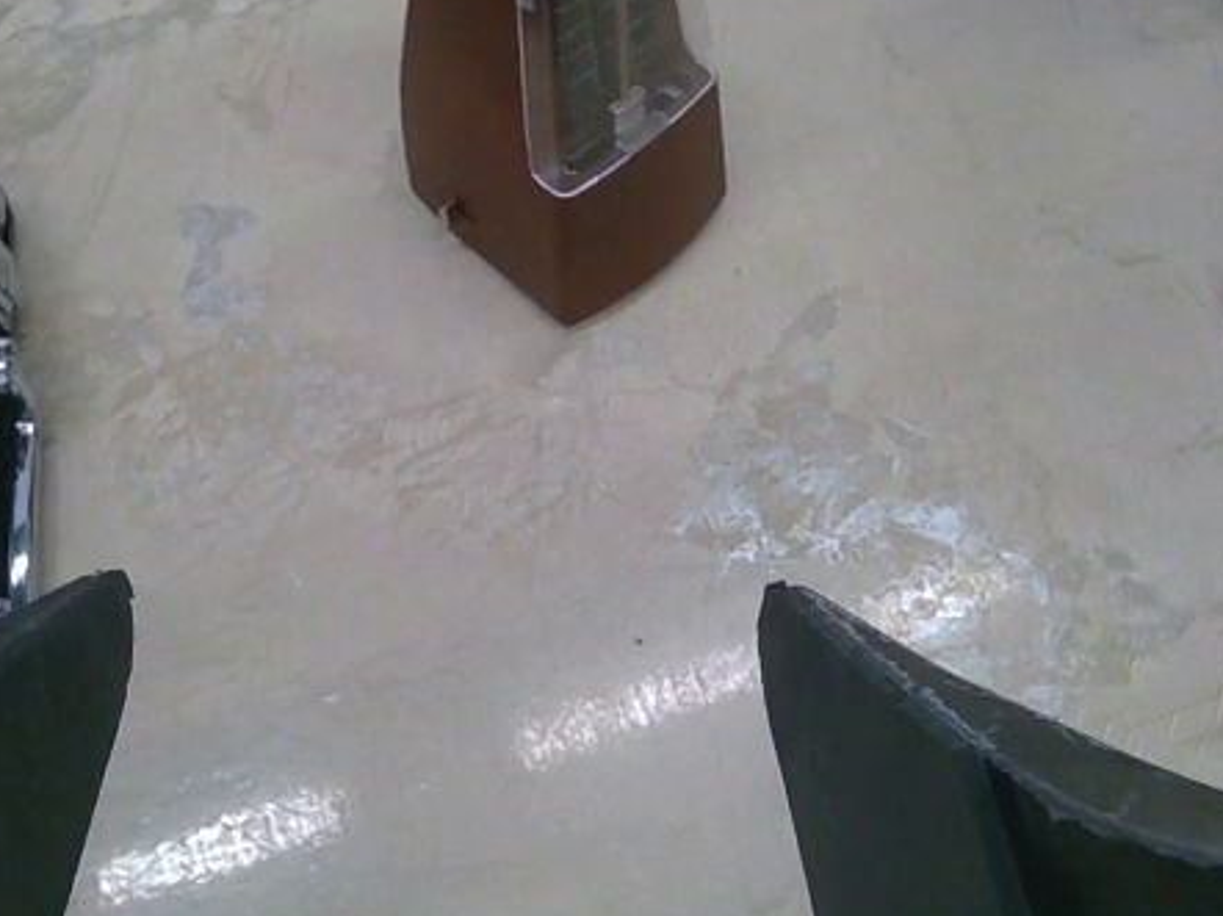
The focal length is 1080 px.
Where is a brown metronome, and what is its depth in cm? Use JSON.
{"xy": [557, 78], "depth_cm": 33.8}
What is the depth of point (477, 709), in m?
0.358
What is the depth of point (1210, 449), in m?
0.386
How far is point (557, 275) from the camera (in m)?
0.390
